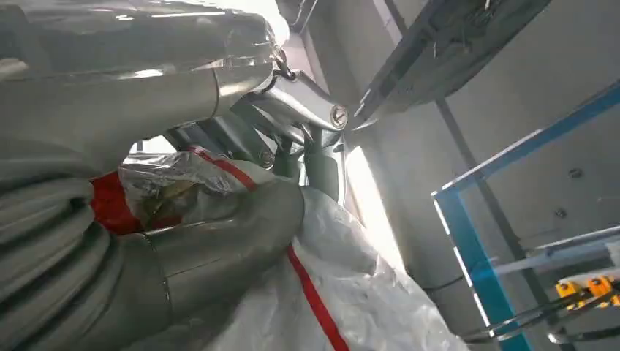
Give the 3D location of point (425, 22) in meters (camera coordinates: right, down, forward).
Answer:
(0.267, -0.376, 0.754)

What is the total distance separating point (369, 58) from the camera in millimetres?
3208

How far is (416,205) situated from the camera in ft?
8.507

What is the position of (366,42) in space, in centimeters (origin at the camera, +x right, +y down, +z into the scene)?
(53.6, -140.3, 324.1)

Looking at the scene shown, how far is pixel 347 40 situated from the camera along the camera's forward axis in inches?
141.39

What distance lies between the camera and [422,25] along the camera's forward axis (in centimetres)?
76.2

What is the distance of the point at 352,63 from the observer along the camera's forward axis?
3541 mm

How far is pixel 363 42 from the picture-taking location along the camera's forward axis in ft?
10.829

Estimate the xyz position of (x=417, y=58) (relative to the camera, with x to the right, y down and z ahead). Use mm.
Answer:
(264, -303, 799)

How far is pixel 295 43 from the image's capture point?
149.58 inches

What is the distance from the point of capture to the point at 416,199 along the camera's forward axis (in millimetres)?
2589

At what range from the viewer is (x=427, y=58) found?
2.737 feet
